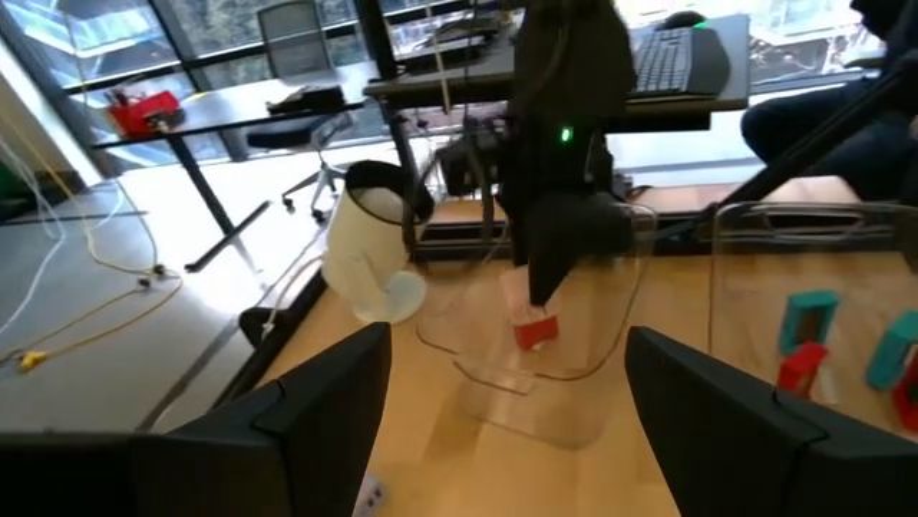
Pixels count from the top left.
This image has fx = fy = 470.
fingers to the blue block at (818, 300) forward along the gripper's axis	0.271 metres.
end effector to the red block at (801, 365) axial	0.213 metres.
gripper line-up move for the red block at (801, 365)	Right 0.251 metres; down 0.141 metres.
TCP lateral offset to the blue block at (818, 300)	Right 0.299 metres.
